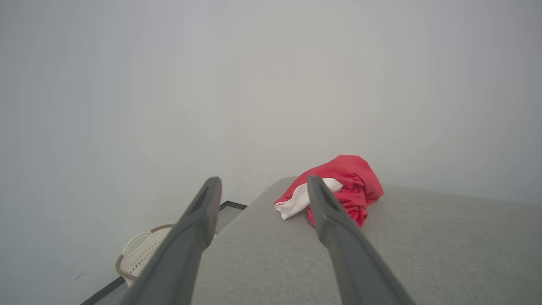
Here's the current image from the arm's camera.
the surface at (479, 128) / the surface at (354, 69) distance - 403 mm.
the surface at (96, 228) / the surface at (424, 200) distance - 889 mm.
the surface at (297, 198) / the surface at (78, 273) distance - 731 mm.
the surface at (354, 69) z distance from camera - 703 mm.
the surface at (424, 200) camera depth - 414 mm.
